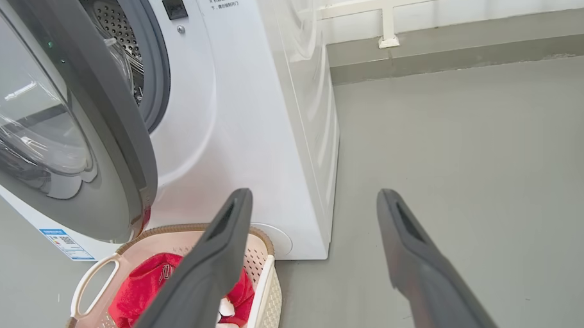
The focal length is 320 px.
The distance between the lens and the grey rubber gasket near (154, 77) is 424 mm.
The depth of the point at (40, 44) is 214 mm.
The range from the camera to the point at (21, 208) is 650 mm.
